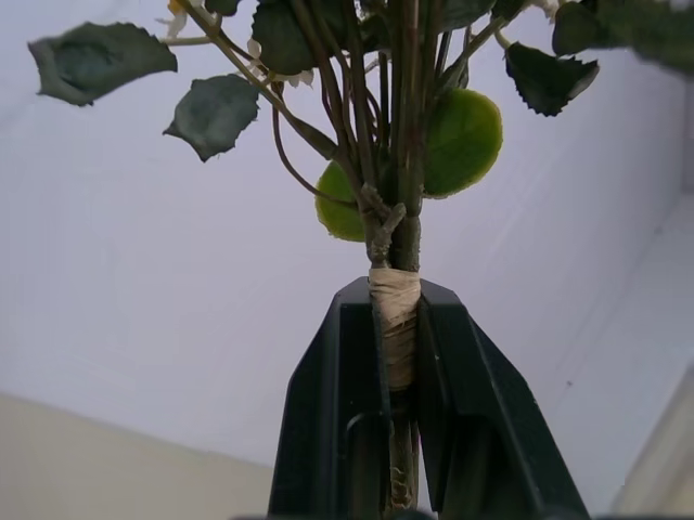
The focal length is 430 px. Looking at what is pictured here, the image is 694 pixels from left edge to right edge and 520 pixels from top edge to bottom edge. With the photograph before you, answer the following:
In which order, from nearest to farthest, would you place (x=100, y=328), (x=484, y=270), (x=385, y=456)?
(x=385, y=456) → (x=100, y=328) → (x=484, y=270)

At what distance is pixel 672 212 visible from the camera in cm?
106.7

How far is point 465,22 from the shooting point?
9.1cm

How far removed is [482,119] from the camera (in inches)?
3.55

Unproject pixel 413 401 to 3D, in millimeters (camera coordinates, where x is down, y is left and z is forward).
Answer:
(27, -13, 81)

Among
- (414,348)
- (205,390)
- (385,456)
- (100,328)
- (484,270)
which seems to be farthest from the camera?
(484,270)

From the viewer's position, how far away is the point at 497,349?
7.1 cm

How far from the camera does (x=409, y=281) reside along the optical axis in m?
0.086

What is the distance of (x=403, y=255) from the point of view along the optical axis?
0.286 feet

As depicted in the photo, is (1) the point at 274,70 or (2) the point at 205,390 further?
(2) the point at 205,390

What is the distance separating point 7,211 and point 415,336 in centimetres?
48.9

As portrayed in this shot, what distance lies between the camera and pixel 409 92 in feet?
0.286

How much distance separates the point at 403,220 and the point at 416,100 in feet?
0.083

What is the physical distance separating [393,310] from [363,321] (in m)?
0.010

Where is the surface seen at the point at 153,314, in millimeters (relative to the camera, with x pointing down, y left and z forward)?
(68, 249, 545)

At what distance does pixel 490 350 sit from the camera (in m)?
0.070

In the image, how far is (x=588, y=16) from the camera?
84mm

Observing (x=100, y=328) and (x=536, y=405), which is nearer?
(x=536, y=405)

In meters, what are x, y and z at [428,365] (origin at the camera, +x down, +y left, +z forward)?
(0.018, -0.014, 0.073)

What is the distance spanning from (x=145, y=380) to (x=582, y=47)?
1.993 ft

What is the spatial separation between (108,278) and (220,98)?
0.479 meters

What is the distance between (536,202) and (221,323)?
2.105ft

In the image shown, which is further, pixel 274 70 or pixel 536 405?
pixel 274 70
